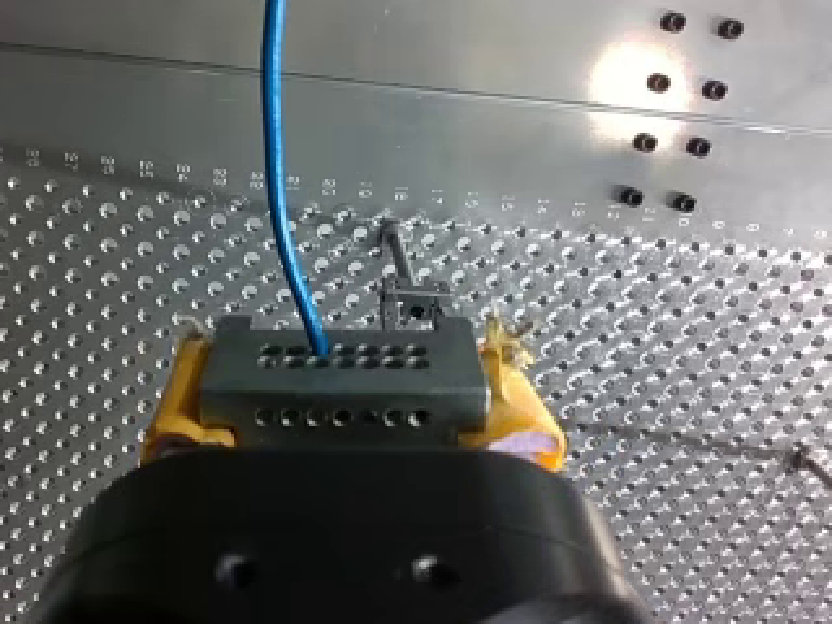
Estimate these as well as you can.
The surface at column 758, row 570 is 0.0 centimeters above the table.
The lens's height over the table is 42.4 centimeters.
